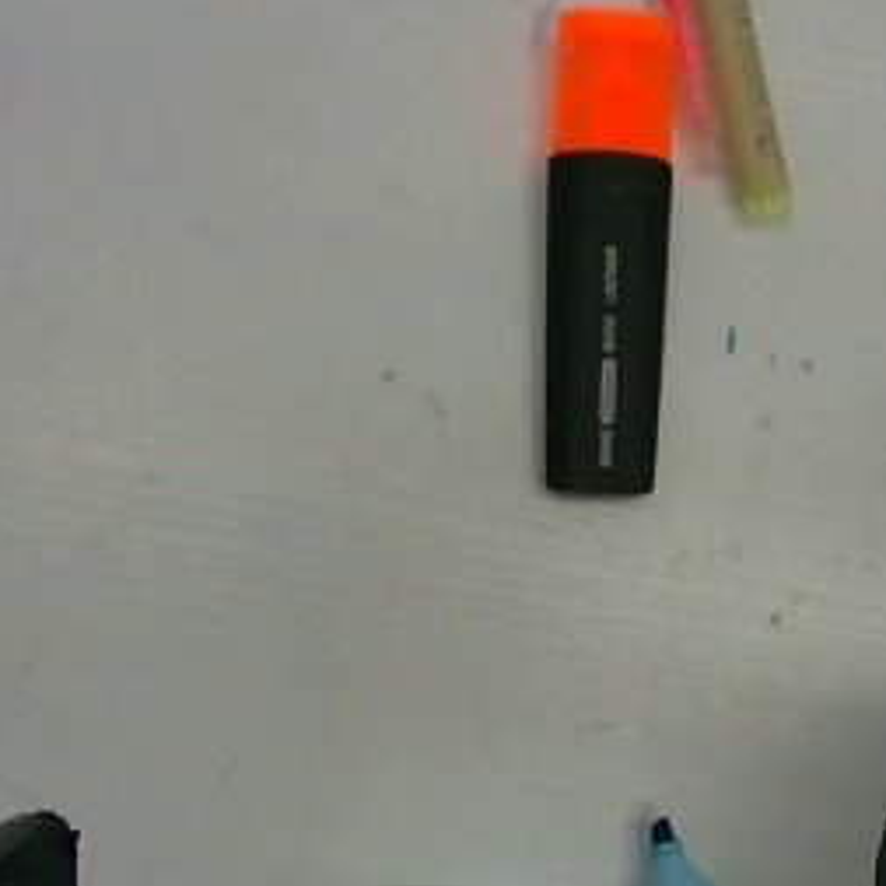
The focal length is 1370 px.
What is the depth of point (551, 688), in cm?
30.2
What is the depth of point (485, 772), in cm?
29.9
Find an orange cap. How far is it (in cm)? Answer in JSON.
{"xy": [611, 54], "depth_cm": 29.3}
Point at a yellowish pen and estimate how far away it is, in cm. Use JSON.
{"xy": [768, 194], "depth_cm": 30.6}
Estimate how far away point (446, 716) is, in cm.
29.9
